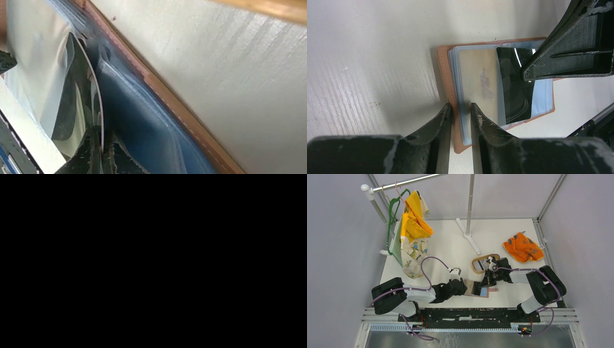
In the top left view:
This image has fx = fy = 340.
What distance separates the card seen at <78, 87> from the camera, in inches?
~5.8 inches
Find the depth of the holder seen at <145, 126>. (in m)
~0.126 metres
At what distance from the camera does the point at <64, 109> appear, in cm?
~16.5 centimetres
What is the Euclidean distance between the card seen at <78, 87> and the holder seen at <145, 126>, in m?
~0.039 metres
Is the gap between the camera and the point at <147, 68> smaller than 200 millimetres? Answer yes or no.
yes
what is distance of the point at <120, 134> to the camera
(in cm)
~13.7 centimetres
